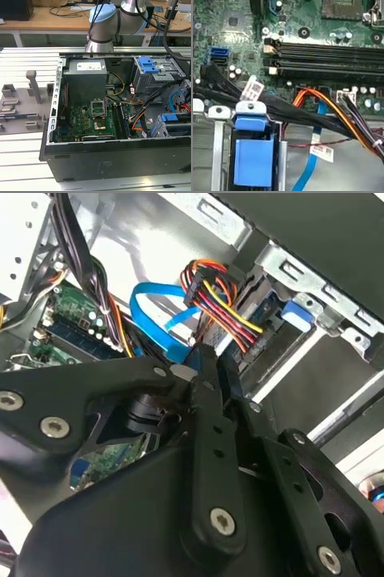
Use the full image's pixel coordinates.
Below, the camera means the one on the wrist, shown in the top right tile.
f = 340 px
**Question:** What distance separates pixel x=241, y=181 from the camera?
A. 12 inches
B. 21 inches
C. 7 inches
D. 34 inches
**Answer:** C

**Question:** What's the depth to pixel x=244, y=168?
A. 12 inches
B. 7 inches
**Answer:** B

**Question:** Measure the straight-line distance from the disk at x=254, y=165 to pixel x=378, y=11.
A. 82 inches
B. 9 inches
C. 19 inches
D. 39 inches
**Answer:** B

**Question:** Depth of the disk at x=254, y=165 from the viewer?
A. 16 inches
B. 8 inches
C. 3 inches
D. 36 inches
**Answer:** B

